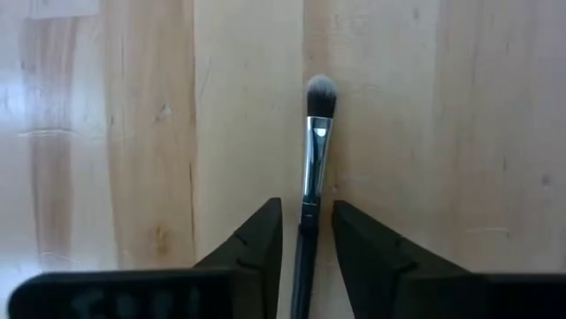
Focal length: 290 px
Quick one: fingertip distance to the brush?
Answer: 46 mm
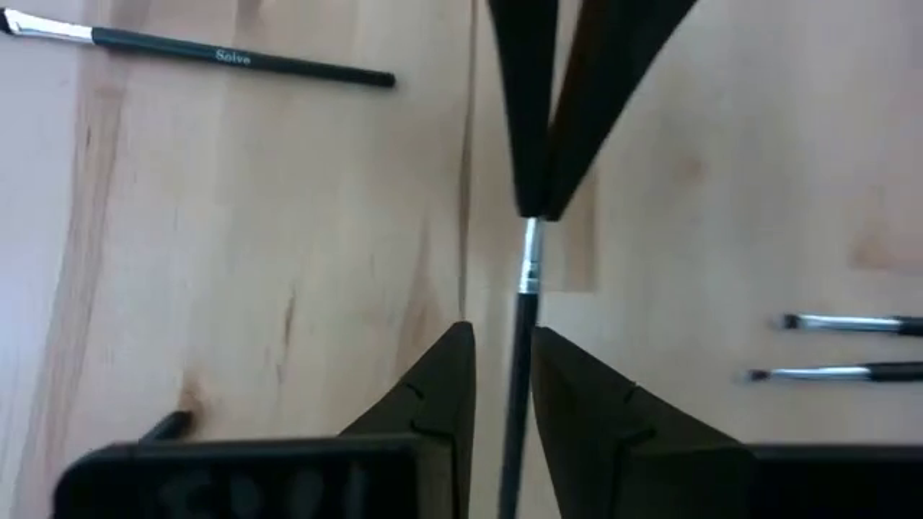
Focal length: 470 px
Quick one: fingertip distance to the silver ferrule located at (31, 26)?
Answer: 199 mm
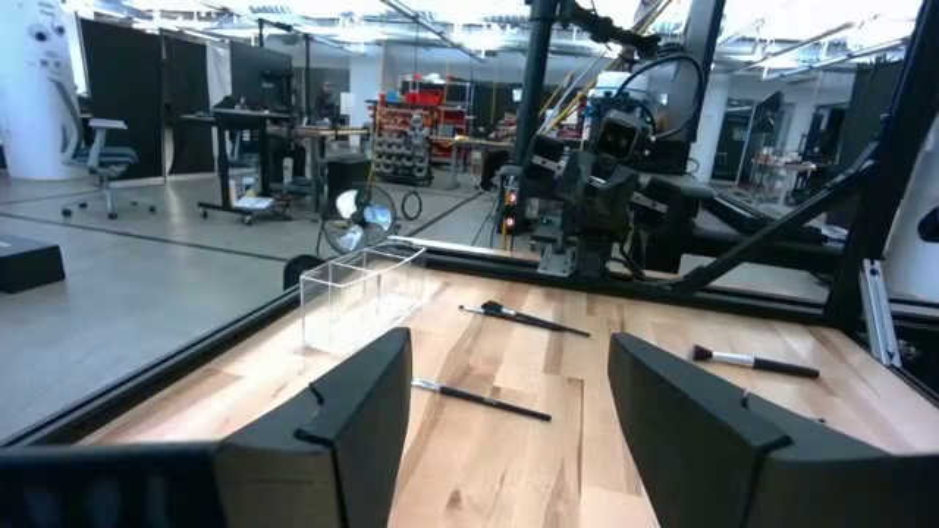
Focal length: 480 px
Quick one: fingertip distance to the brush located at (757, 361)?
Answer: 392 mm
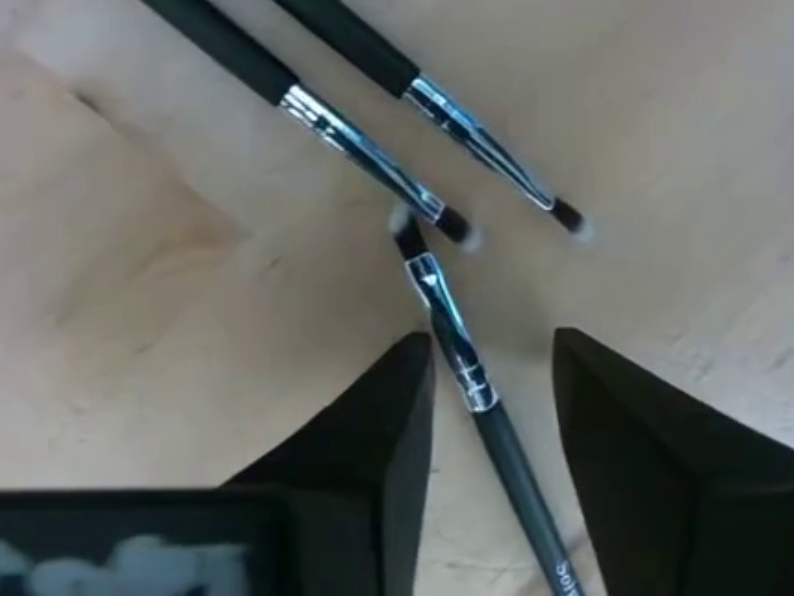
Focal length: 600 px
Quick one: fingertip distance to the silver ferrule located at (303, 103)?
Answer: 56 mm
